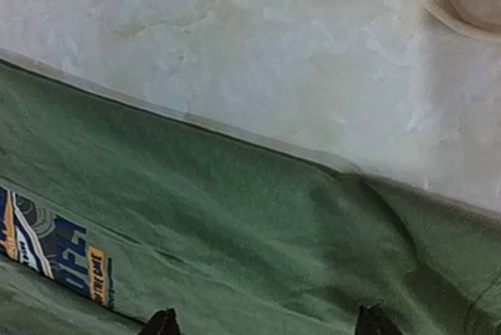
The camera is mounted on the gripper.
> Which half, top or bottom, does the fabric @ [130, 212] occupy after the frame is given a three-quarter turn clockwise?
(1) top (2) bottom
(2)
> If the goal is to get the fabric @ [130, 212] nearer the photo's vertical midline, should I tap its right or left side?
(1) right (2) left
(2)
